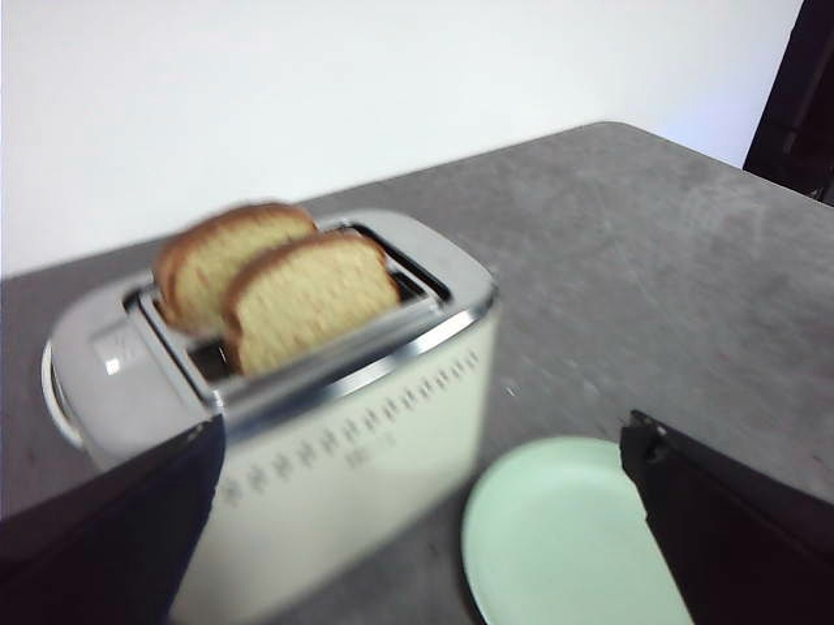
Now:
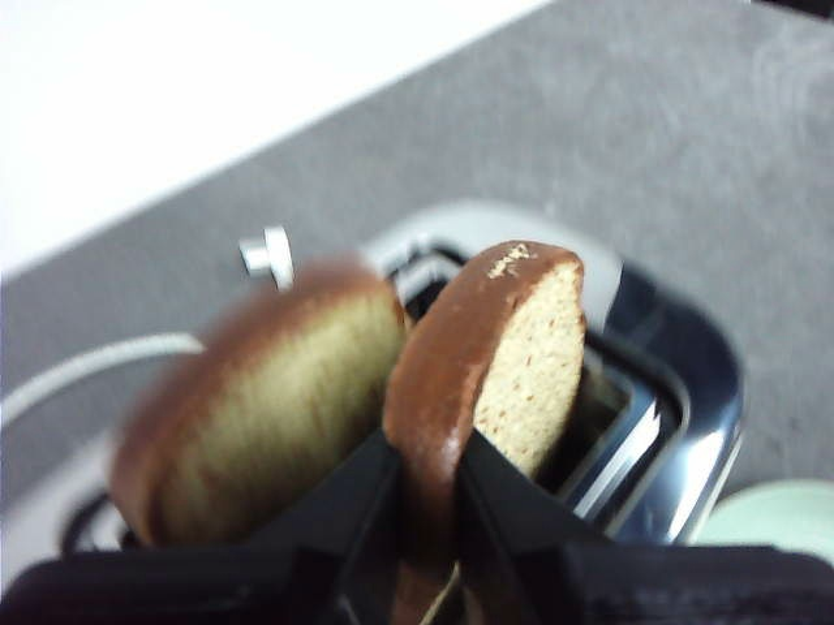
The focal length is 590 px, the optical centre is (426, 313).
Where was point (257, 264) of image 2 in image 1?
hidden
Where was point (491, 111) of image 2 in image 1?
[472, 201]
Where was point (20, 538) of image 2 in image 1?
[97, 302]
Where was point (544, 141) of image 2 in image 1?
[504, 225]
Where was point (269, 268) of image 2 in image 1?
hidden
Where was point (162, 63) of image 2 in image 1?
[237, 130]
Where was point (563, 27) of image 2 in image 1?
[546, 155]
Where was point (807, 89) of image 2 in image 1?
[723, 218]
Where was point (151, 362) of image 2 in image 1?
hidden
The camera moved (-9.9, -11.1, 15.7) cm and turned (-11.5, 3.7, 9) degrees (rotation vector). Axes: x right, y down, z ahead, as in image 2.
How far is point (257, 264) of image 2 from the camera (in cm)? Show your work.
In image 1: hidden, so can't triangulate
Depth by eye ≈ 49.2 cm
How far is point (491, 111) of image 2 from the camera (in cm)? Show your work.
In image 1: (472, 201)
Lens distortion: small
Without the rotation = (472, 201) rotated by (11.5, -3.7, -9) degrees = (407, 69)
Parallax in x = 407 - 491 = -84 px
Pixels from centre = 407 - 426 = -19 px
Depth = (focal length * move right - pixels from centre * move ahead) / parallax = (590 * (-9.9) - (-19) * 15.7) / (-84) = (-5841 - (-298.3)) / (-84) = -5542.7 / (-84) = 66.0 cm
